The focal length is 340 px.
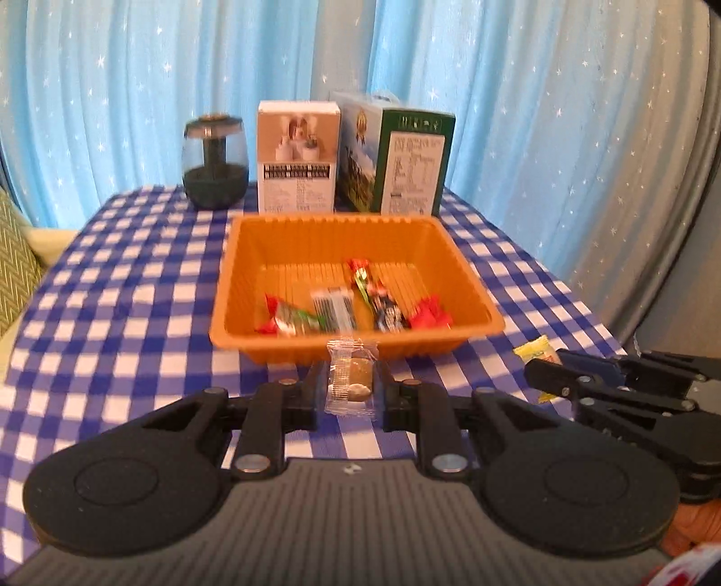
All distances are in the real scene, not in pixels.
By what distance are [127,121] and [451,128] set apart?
87.2 centimetres

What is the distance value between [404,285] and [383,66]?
615mm

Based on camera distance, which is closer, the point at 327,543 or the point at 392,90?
the point at 327,543

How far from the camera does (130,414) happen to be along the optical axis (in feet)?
0.81

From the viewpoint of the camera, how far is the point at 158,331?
0.33 metres

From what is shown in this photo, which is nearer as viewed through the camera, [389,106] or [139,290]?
[139,290]

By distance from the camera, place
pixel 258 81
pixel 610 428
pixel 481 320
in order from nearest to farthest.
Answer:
pixel 610 428 → pixel 481 320 → pixel 258 81

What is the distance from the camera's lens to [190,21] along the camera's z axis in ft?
1.86

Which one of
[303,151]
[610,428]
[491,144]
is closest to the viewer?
[610,428]

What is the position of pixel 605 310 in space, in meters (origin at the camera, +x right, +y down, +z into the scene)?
(1.007, 0.099, 1.052)

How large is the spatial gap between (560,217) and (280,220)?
870mm

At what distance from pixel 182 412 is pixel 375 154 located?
467mm

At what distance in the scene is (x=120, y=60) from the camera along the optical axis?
1.974 feet

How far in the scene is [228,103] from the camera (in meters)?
0.71

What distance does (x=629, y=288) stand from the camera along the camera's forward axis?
3.112 ft

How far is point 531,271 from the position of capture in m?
0.51

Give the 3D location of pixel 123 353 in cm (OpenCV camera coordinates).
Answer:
(-24.8, 7.4, 30.1)

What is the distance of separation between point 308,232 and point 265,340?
202 mm

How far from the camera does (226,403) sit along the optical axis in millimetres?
90

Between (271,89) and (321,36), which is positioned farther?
(271,89)

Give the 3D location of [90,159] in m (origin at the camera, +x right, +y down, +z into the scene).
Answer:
(-0.818, -0.393, 0.761)

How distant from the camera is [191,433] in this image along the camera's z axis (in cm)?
6.7

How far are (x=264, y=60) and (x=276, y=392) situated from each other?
861 millimetres
